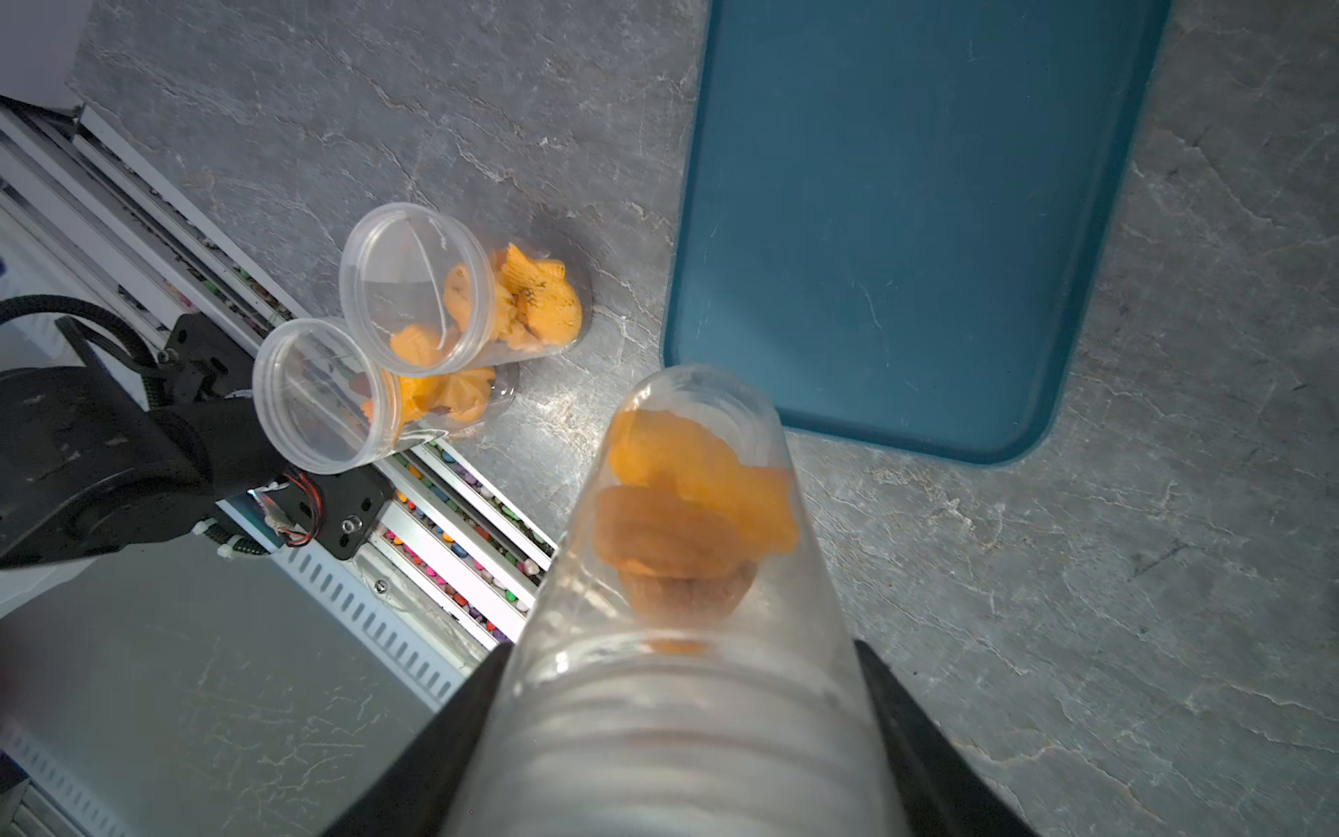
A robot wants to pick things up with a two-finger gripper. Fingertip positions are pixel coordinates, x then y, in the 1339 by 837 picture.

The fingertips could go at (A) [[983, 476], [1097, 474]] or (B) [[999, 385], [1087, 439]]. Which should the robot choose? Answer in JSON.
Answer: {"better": "B", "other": "slips"}

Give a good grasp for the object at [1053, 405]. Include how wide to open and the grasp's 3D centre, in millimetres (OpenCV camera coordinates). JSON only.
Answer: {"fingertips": [[985, 415], [1101, 410]], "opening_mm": 59, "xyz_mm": [206, 3, 262]}

